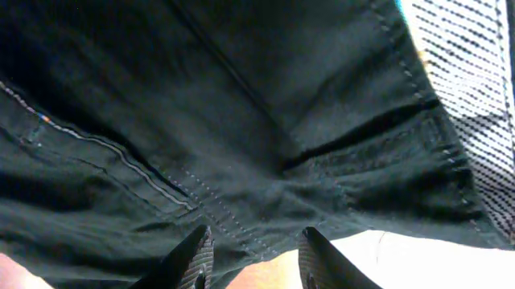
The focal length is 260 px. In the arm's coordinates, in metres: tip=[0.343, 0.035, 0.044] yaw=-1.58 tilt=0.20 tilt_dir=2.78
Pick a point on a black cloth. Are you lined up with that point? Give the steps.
Black cloth: pixel (240, 116)
Spot straight below the gripper: (262, 150)
Offset right in the image ≈ -0.011 m
Offset up in the image ≈ 0.019 m
Image right, in the arm's axes = (cos(yaw), sin(yaw)) = (cos(-1.58), sin(-1.58)) = (-0.009, -1.000)
Image up, in the arm's axes = (-sin(yaw), cos(yaw)) = (1.000, -0.009)
Move = offset right × image right + offset up × image up = -0.011 × (-0.009, -1.000) + 0.019 × (1.000, -0.009) = (0.019, 0.011) m
New position = tip + move = (0.343, 0.035) + (0.019, 0.011) = (0.362, 0.046) m
Distance to move = √(0.019² + 0.011²) = 0.022 m
Lined up (within 0.02 m)? 0.022 ≥ 0.02, so no
